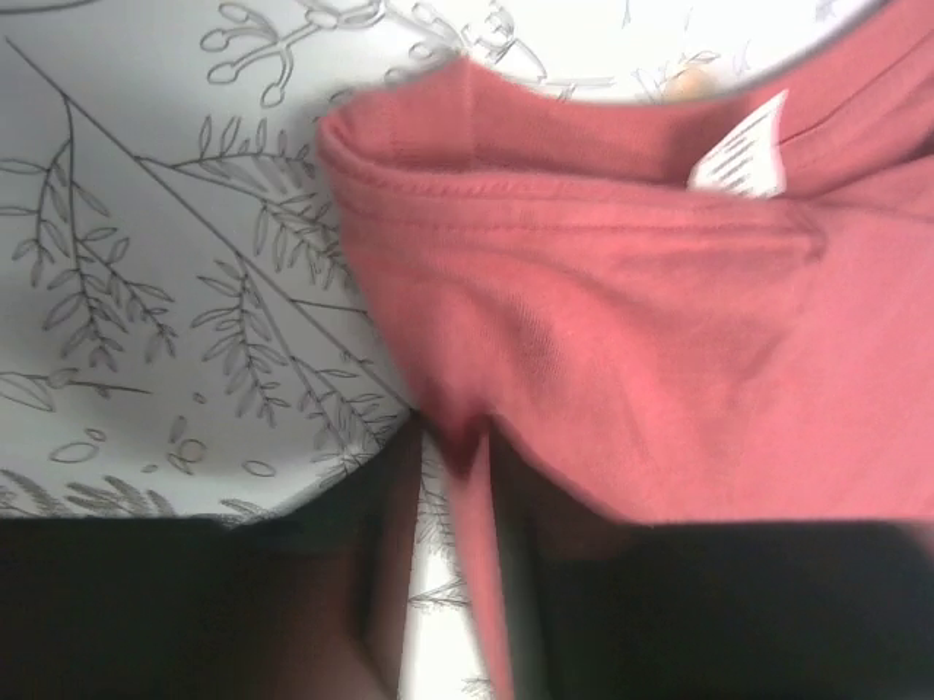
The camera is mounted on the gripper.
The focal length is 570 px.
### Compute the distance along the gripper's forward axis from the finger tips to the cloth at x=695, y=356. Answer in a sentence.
In the pointing direction, the distance still to close between the jaws and the cloth at x=695, y=356 is 2.6 cm.

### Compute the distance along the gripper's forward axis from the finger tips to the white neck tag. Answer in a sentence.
In the pointing direction, the distance still to close between the jaws and the white neck tag is 4.5 cm.

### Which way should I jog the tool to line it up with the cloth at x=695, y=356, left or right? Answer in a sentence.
The side of the gripper that the cloth at x=695, y=356 is on is the right.

